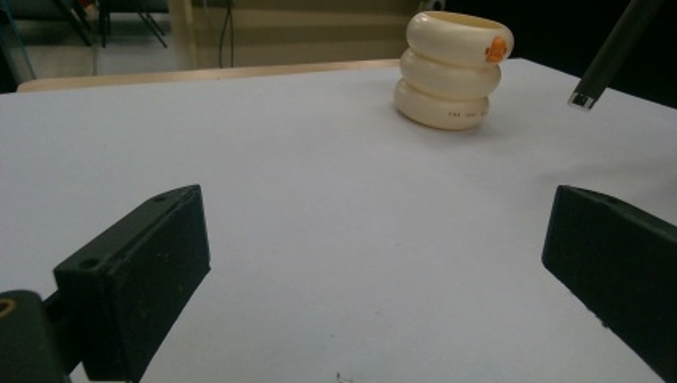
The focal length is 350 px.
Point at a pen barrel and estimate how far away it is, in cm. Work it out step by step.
Location: (613, 59)
Endpoints: (604, 44), (625, 58)
Apparent size = √((625 − 604)² + (58 − 44)²) = 25 px
Physical size ≈ 1.8 cm
Distance from the camera = focal length × physical size / apparent size = 350 × 1.8 / 25 = 25.2 cm
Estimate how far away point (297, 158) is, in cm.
27.7
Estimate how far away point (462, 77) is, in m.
0.32
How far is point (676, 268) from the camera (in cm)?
6.2
